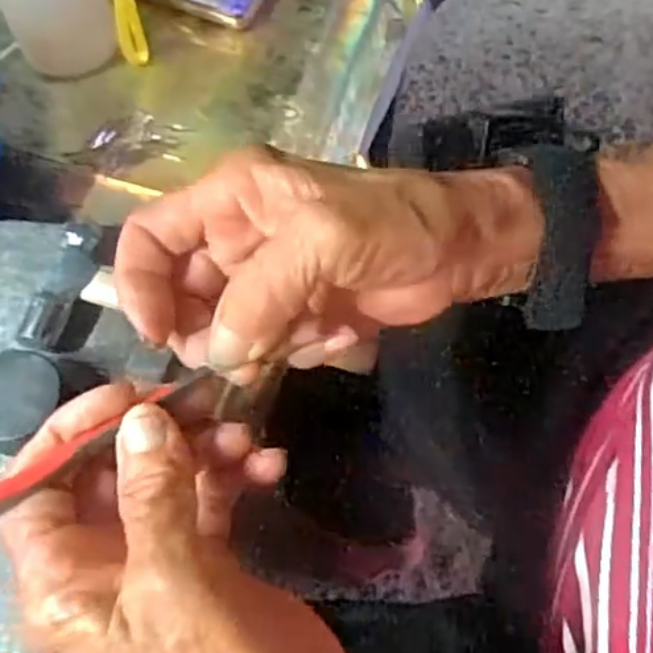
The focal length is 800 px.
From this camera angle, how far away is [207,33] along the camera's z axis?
511mm

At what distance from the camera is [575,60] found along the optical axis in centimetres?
120.6

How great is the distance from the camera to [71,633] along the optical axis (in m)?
0.21

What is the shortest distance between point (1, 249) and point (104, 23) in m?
0.17

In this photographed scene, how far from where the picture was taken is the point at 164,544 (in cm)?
21.1

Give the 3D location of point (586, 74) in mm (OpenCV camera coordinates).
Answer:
(399, -389, 1194)

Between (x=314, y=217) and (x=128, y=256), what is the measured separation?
2.52 inches

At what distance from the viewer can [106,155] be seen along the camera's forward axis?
0.47m

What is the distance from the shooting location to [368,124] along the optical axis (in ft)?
1.68

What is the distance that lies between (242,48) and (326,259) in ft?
1.07

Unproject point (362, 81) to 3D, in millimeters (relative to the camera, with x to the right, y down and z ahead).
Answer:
(23, -162, 512)

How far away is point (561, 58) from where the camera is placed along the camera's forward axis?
1.21 metres

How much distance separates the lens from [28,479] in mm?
233

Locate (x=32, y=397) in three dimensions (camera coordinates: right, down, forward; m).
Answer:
(-0.116, 0.027, 0.325)

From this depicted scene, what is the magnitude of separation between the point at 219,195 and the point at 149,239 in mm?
27

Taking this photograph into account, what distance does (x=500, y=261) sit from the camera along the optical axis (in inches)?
10.72
